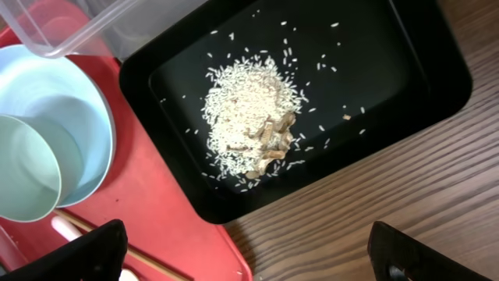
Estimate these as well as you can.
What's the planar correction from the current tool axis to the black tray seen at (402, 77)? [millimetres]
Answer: right: 148 mm and up: 25 mm
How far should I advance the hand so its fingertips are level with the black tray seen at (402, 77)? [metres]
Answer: 0.173 m
